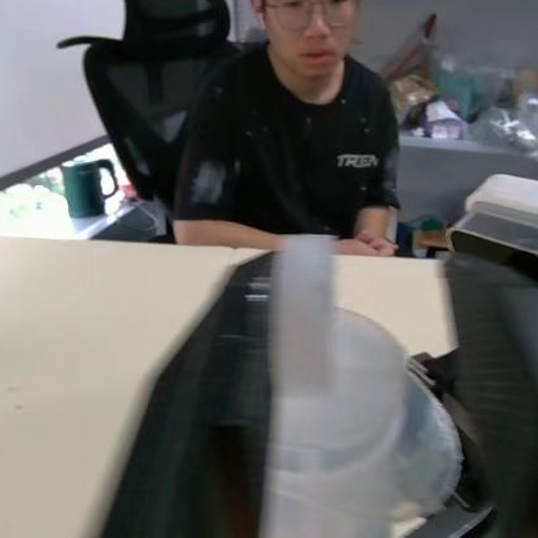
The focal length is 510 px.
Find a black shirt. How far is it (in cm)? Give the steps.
Position in the image: (274, 164)
Edge pixels: (189, 129), (397, 157)
Size in pixels = sqrt((397 - 189)^2 + (157 - 129)^2) = 210 px
Actual size: about 40.4 cm
Distance from the camera = focal length * actual size / size in pixels = 510 * 40.4 / 210 = 98.1 cm
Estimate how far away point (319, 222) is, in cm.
96.5
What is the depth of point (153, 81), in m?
1.067
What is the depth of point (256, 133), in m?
0.874
